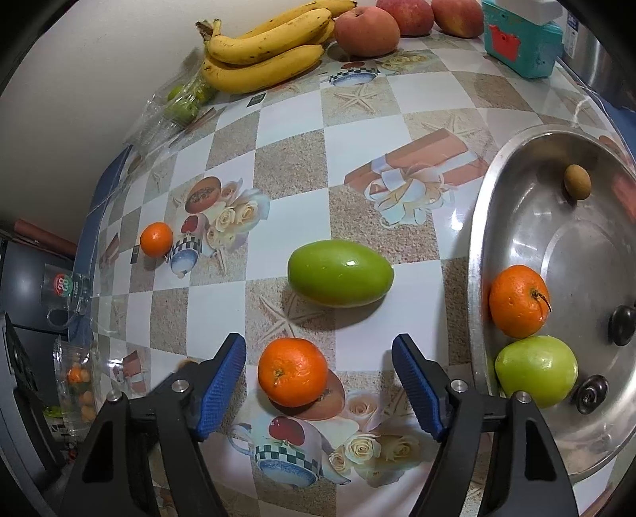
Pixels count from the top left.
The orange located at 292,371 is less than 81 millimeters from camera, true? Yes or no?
no
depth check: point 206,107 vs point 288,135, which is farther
point 206,107
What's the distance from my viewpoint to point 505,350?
about 87 millimeters
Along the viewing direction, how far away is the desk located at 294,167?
about 178 millimeters
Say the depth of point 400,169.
about 147 millimeters
